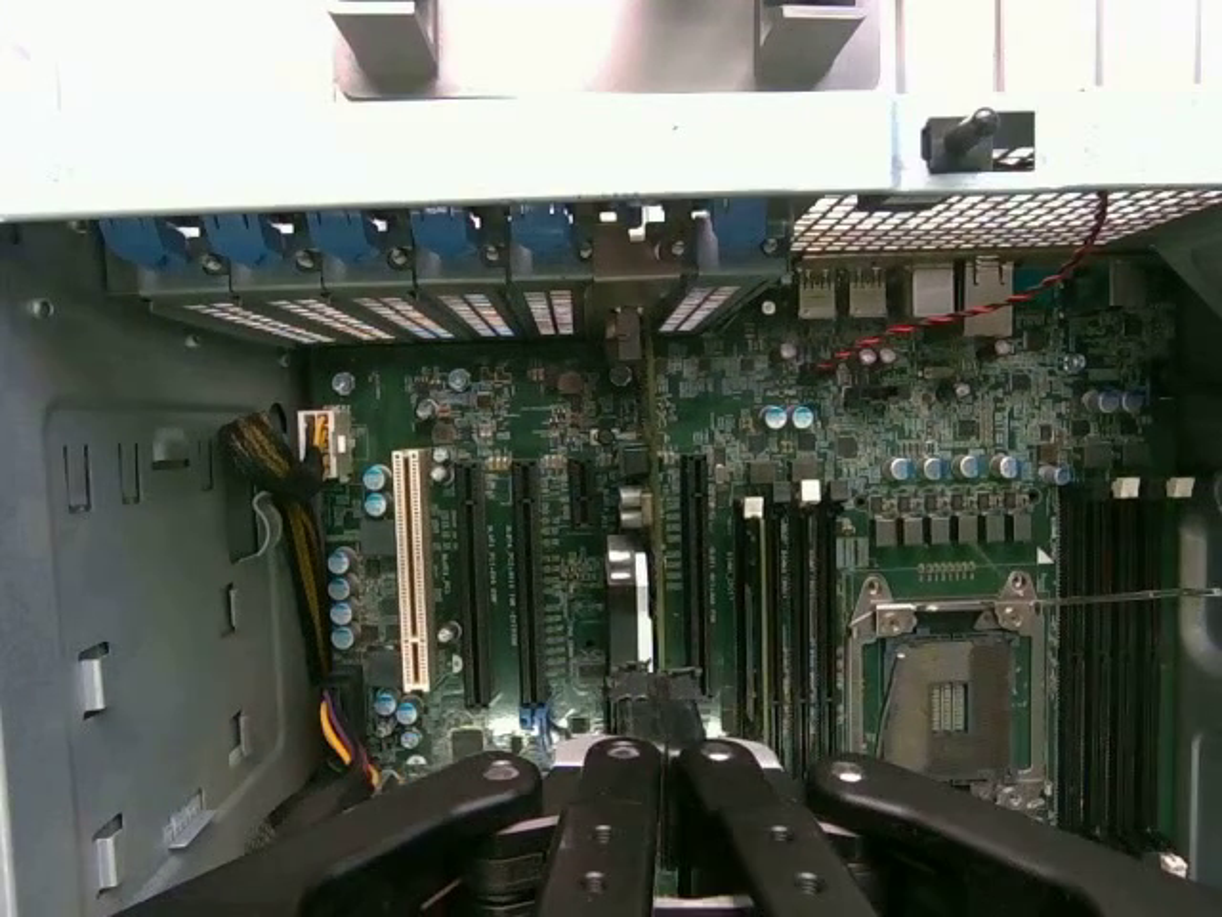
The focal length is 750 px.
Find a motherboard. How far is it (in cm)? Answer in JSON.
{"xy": [888, 545], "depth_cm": 28.1}
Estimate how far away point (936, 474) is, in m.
0.27
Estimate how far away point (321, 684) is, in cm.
25.7
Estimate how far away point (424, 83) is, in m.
0.28
